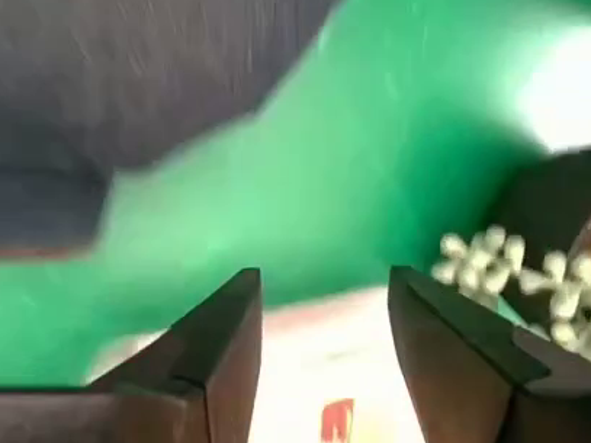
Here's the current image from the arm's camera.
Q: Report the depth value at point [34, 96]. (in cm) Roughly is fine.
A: 13 centimeters.
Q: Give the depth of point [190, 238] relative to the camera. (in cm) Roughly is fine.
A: 17 centimeters.
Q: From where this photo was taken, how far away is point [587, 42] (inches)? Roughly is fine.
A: 9 inches.
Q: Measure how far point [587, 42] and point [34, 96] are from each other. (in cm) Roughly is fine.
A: 24 centimeters.
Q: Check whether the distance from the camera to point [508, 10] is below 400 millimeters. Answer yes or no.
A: Yes.
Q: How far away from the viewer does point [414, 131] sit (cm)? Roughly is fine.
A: 20 centimeters.
